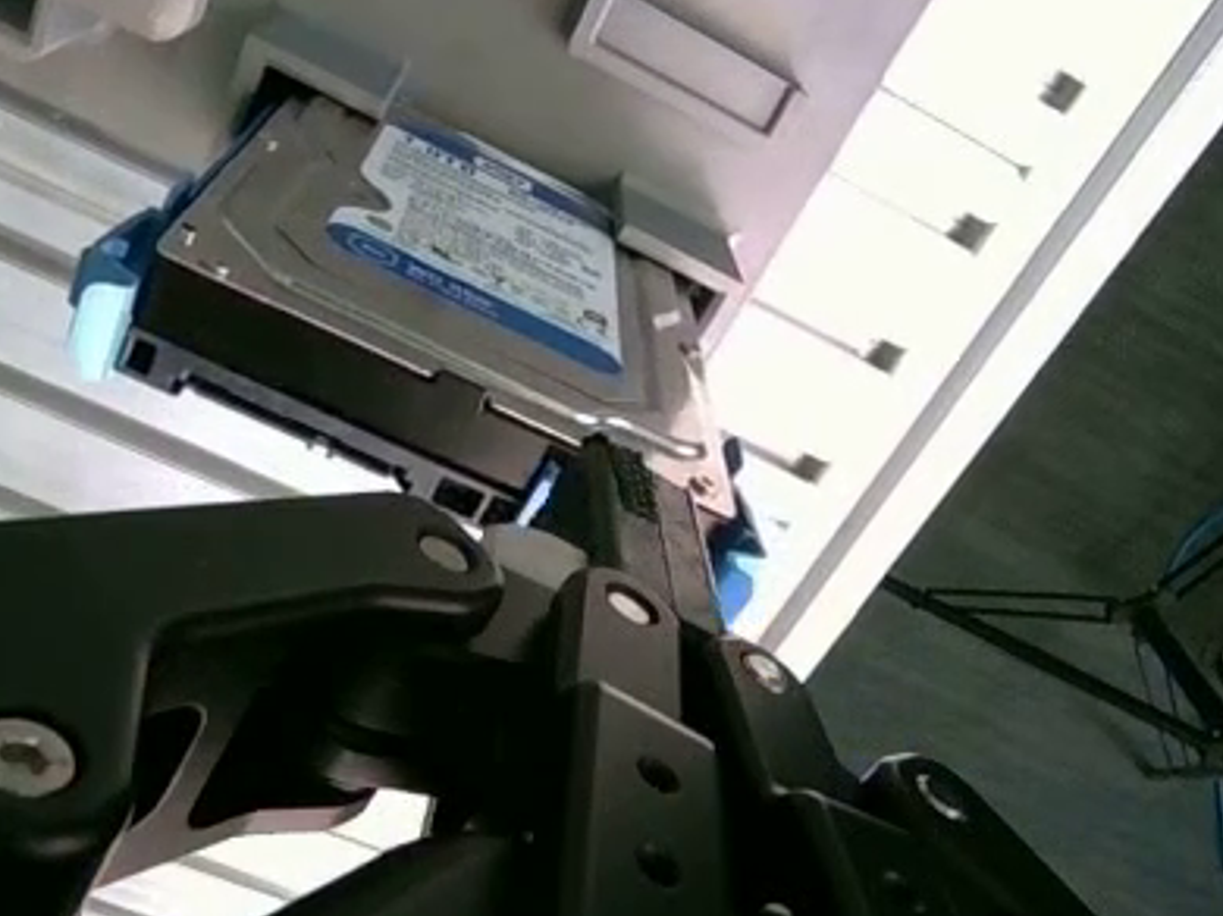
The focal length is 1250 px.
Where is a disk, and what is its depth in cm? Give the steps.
Position in the image: (440, 268)
Endpoints: (188, 208), (713, 431)
Span in pixels = sqrt((713 - 188)^2 + (431 - 208)^2) = 570 px
Physical span ≈ 9.8 cm
Distance = focal length * physical span / span in pixels = 1250 * 9.8 / 570 = 21.5 cm
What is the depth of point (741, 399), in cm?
35.9
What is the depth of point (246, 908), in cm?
47.1
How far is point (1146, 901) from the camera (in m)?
1.579
